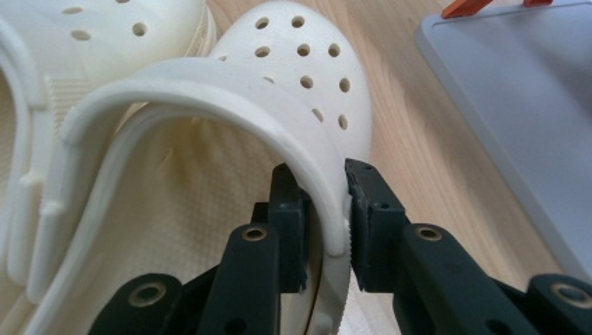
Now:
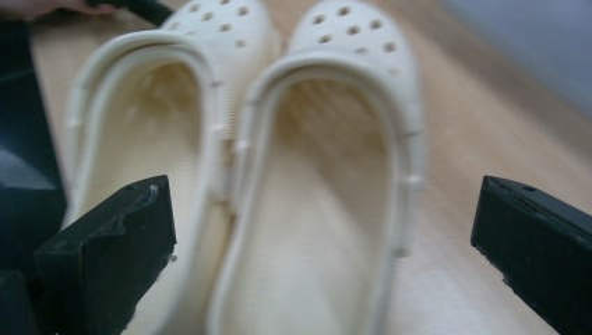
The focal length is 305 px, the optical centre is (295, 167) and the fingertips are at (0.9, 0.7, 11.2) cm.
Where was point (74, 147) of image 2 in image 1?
out of view
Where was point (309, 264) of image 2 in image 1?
out of view
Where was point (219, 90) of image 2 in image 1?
[41, 117]
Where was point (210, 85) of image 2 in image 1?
[25, 108]
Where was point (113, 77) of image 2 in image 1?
out of view
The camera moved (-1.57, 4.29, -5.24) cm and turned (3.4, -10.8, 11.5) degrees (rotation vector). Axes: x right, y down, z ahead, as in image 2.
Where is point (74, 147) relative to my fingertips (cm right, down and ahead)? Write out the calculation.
Same point in image 1: out of view, so can't triangulate
Depth ≈ 18.2 cm
Right of the camera = (x − centre x) × depth / focal length = (74 − 295) × 18.2 / 305 = -13.2 cm
Down from the camera = (y − centre y) × depth / focal length = (147 − 167) × 18.2 / 305 = -1.2 cm
Offset = (right, down, depth) − fingertips = (-13.2, -1.2, 18.2) − (0.9, 0.7, 11.2) = (-14.1, -1.9, 7.0) cm
Would closing now pinch that exact spot? no
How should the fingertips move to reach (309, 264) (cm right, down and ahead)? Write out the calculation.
Same point in image 1: out of view, so can't triangulate
Depth ≈ 19.6 cm
Right of the camera = (x − centre x) × depth / focal length = (309 − 295) × 19.6 / 305 = 0.9 cm
Down from the camera = (y − centre y) × depth / focal length = (264 − 167) × 19.6 / 305 = 6.2 cm
Offset = (right, down, depth) − fingertips = (0.9, 6.2, 19.6) − (0.9, 0.7, 11.2) = (0.0, 5.5, 8.4) cm
Would closing now pinch that exact spot? no
